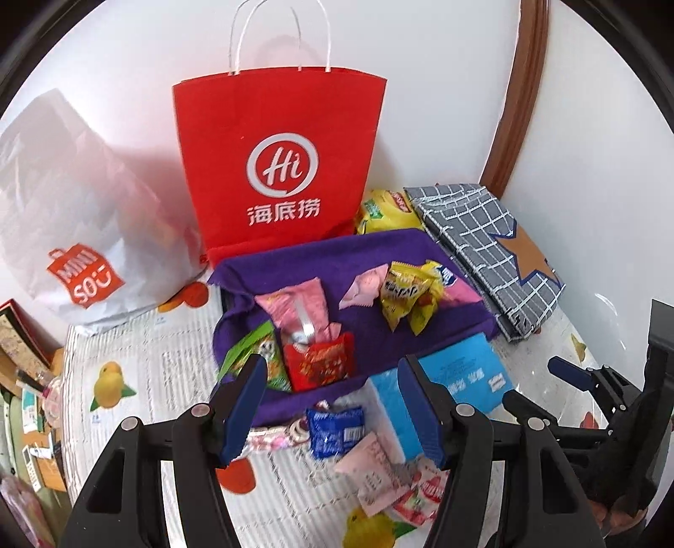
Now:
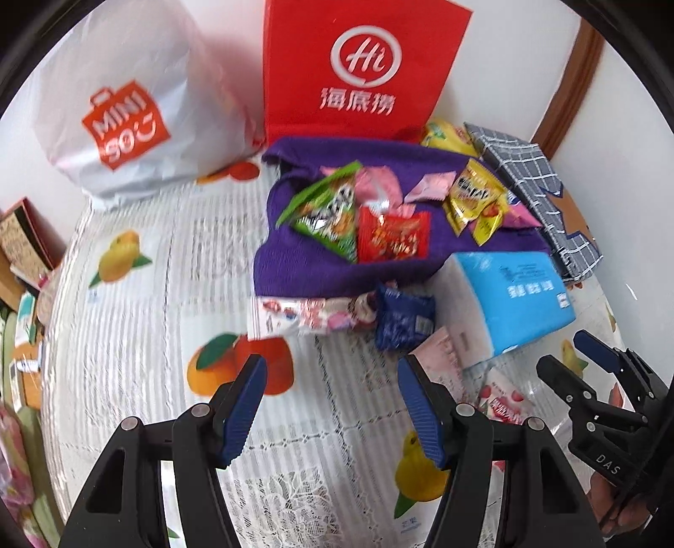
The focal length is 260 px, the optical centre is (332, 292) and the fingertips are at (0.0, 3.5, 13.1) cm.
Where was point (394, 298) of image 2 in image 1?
[322, 420]
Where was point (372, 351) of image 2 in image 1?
[313, 457]
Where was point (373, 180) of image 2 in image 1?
[299, 308]
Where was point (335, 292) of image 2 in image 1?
[274, 422]
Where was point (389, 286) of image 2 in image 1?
[319, 408]
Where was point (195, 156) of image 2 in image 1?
[151, 292]
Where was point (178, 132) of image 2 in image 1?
[130, 278]
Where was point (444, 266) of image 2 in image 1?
[366, 385]
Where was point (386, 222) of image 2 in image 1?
[310, 355]
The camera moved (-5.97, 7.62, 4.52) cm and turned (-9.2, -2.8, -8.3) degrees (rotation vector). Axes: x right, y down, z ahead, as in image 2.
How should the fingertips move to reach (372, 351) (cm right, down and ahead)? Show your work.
In image 1: (313, 457)
Lens distortion: too large to triangulate
Depth by eye ≈ 19.9 cm
Right of the camera ≈ 3.2 cm
Down from the camera ≈ 4.6 cm
Offset = (right, down, depth) - fingertips = (3.2, 4.6, 19.9) - (0.0, 3.5, 13.1) = (3.2, 1.1, 6.8) cm
Is that point where the fingertips would close? no
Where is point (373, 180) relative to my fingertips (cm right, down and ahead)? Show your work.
In image 1: (299, 308)
Lens distortion: too large to triangulate
Depth by eye ≈ 23.2 cm
Right of the camera ≈ 3.9 cm
Down from the camera ≈ -10.9 cm
Offset = (right, down, depth) - fingertips = (3.9, -10.9, 23.2) - (0.0, 3.5, 13.1) = (3.9, -14.4, 10.1) cm
Is that point where the fingertips would close? no
